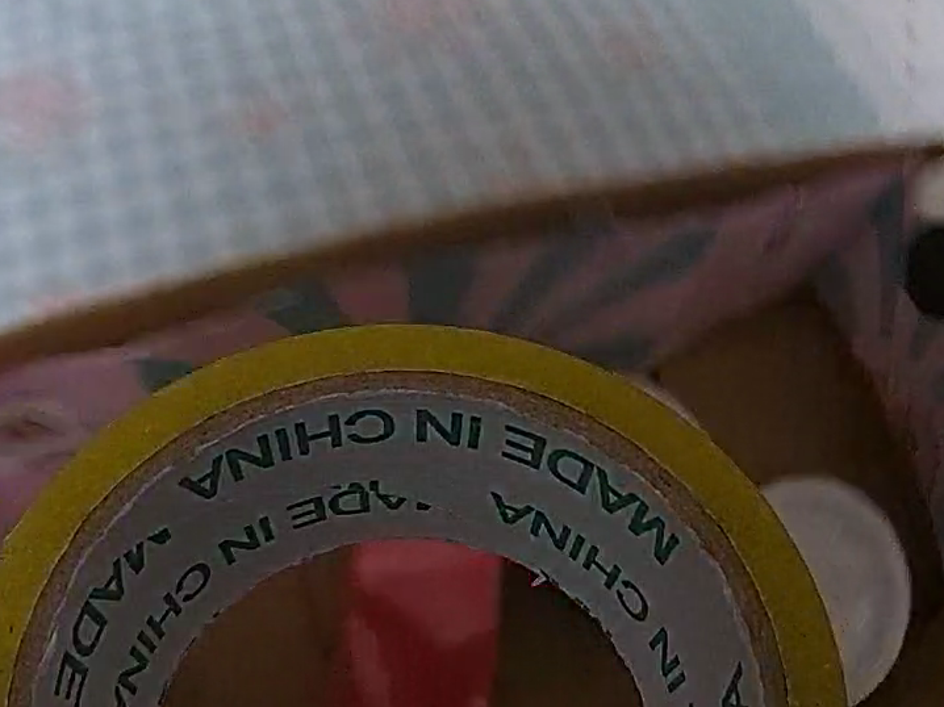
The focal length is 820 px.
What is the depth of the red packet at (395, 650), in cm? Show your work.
Physical span ≈ 3.9 cm
Edges: (338, 646), (497, 659)
Apparent span = √((497 - 338)² + (659 - 646)²) = 160 px
Depth = focal length × physical span / apparent span = 820 × 3.9 / 160 = 20.0 cm
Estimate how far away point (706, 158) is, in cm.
28.2
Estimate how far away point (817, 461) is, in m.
0.25
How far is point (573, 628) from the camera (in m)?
0.22
